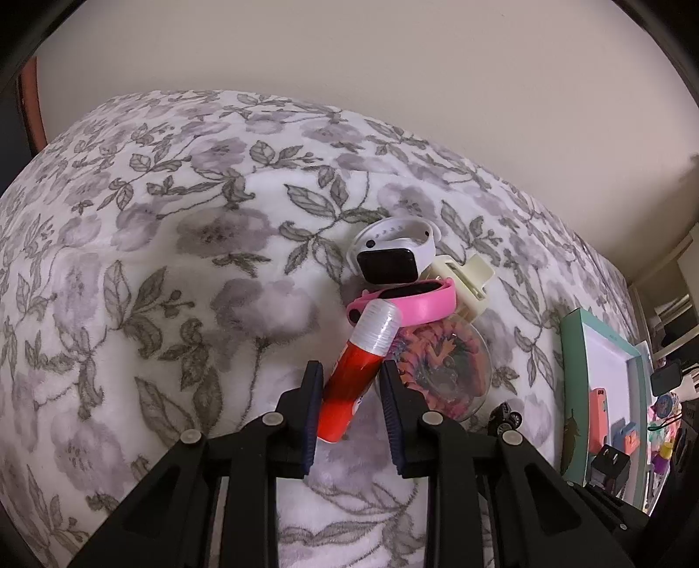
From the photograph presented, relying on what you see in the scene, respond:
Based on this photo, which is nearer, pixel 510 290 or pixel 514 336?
pixel 514 336

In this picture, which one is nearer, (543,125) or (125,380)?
(125,380)

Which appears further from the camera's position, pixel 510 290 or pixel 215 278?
pixel 510 290

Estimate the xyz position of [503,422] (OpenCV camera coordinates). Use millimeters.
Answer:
(96, 76, 135)

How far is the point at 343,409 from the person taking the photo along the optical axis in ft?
0.377

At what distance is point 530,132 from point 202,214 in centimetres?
43.5

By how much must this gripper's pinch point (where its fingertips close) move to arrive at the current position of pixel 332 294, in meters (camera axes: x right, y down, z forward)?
(-0.010, -0.039, 0.043)

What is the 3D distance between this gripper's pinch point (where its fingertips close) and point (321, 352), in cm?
2.8

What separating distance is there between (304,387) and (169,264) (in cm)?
13.4

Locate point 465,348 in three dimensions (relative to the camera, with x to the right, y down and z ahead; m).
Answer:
(0.068, 0.028, 0.144)

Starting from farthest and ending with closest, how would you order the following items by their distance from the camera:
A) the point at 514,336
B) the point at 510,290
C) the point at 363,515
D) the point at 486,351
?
the point at 510,290, the point at 514,336, the point at 486,351, the point at 363,515

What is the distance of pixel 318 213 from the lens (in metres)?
0.205

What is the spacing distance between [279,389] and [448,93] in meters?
0.404

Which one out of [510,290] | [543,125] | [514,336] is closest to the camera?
[514,336]

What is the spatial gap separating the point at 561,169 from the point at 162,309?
531 mm

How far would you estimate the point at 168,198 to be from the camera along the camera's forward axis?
0.181 meters

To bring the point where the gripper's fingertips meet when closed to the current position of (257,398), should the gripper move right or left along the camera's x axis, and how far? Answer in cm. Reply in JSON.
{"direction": "left", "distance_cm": 4.9}

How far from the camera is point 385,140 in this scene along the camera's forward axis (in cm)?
29.4

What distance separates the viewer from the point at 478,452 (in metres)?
0.063

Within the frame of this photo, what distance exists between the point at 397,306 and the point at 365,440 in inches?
2.99

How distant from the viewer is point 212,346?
13.9 cm

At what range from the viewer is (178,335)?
0.446 ft

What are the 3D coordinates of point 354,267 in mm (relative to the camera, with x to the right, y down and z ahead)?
(4, -23, 185)

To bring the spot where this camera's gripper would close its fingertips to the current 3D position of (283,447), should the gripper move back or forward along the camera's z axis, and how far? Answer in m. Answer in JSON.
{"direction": "back", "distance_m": 0.062}

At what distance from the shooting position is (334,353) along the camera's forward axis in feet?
0.508

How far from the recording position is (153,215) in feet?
0.556

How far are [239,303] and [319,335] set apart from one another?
0.053 meters
